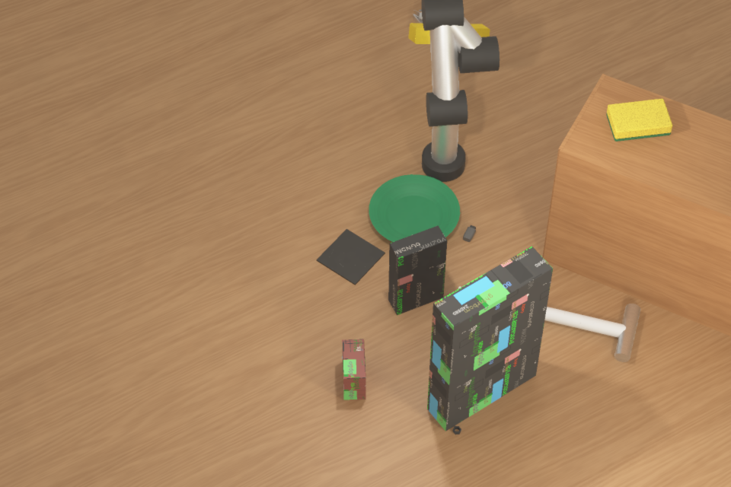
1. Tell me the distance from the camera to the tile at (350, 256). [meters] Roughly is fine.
about 2.9 m
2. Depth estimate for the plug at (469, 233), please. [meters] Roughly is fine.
about 3.0 m
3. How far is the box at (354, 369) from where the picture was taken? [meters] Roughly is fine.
about 2.7 m
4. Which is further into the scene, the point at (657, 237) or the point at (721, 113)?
the point at (721, 113)
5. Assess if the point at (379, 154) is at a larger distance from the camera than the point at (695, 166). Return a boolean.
true
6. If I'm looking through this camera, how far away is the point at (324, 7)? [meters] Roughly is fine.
about 3.3 m
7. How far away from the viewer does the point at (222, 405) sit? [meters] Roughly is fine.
about 2.8 m
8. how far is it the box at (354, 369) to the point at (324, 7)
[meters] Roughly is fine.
about 0.9 m
